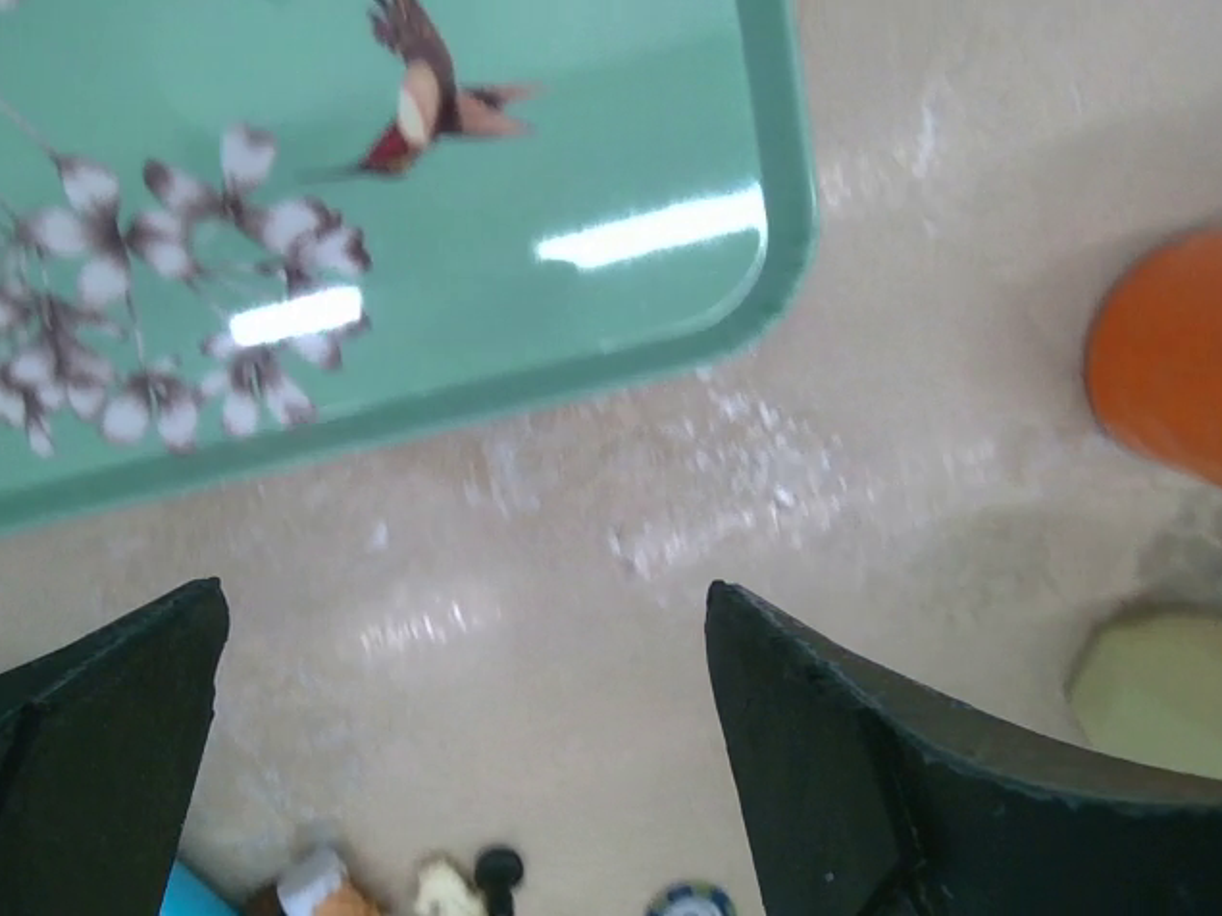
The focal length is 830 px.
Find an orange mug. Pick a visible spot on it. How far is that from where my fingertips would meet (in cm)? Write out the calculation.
Where the fingertips would meet: pixel (464, 597), depth ≈ 14.8 cm
Orange mug: pixel (1201, 330), depth ≈ 24.5 cm
Forward = object depth − fingertip depth = 24.5 − 14.8 = 9.7 cm
Right of the fingertips ≈ 21.6 cm
Down from the fingertips ≈ -6.4 cm
Distance = √(forward² + right² + down²) = √(9.7² + 21.6² + (-6.4)²) = 24.5 cm
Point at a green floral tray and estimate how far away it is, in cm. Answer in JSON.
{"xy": [131, 247], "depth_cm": 27.3}
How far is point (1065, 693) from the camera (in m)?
0.33
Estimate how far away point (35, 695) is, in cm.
9.0
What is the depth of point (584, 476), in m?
0.30
